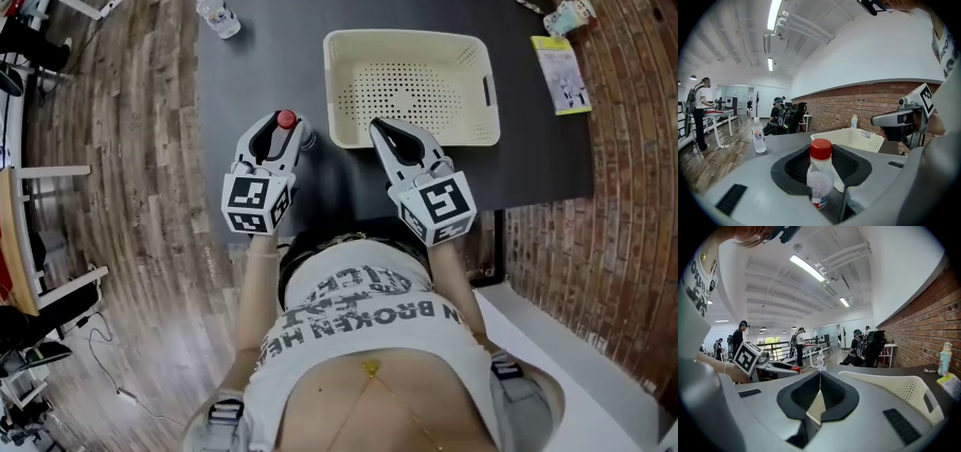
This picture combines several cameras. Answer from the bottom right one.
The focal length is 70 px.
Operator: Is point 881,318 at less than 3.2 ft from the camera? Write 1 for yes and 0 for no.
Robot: 0
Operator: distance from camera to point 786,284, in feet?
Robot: 7.1
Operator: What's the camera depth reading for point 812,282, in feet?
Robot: 7.7
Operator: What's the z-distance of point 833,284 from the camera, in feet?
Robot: 6.1
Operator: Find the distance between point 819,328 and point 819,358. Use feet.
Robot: 17.1
